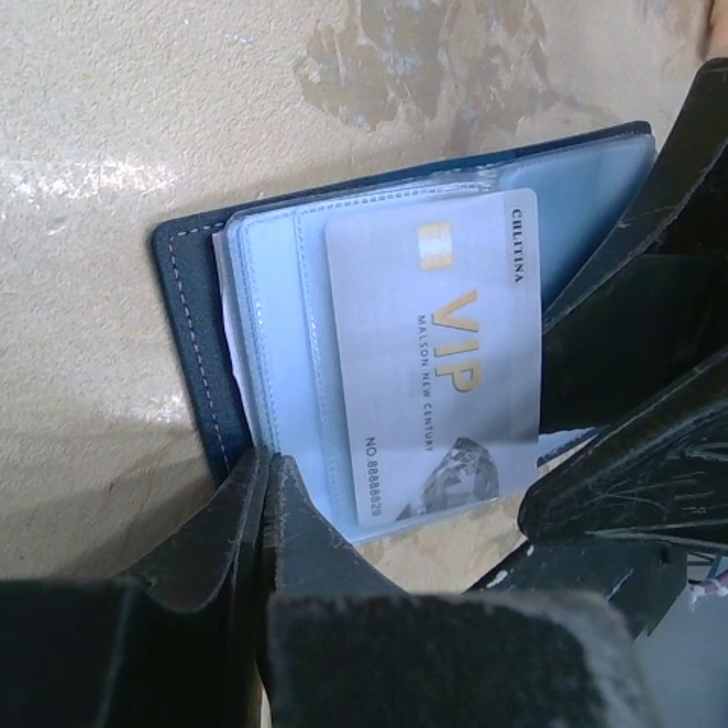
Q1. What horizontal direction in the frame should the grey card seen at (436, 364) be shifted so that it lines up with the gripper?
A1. left

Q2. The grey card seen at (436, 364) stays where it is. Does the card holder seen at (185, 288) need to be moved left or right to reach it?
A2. right

